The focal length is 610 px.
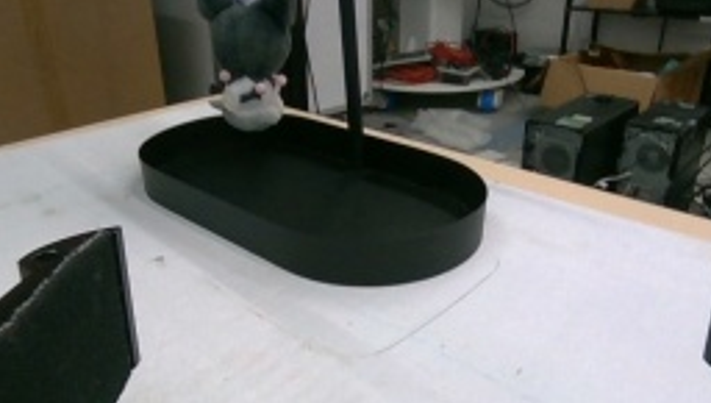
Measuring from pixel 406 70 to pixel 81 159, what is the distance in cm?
269.7

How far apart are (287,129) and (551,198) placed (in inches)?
9.48

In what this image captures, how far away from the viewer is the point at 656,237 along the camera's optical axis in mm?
390

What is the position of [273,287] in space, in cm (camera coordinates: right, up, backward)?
(-4.7, -4.9, -34.4)

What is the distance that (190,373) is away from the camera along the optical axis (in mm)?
278

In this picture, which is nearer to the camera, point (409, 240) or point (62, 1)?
point (409, 240)

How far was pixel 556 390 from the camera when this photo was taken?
26.3 centimetres

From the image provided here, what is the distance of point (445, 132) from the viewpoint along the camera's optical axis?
9.214 feet

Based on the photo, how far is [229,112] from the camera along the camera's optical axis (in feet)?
1.66

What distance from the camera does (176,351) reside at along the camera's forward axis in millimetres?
292

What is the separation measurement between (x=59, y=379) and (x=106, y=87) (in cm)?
216.5

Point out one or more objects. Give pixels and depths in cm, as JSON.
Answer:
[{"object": "small grey plush toy", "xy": [254, 48], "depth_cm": 48.7}]

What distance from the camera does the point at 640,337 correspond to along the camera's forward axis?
0.971 feet

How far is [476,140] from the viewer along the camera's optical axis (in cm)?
268.2

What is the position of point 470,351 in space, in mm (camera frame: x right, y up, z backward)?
(55, -72, -288)

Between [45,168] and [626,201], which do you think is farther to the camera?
[45,168]

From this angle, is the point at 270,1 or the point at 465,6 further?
the point at 465,6

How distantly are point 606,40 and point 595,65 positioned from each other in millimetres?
602
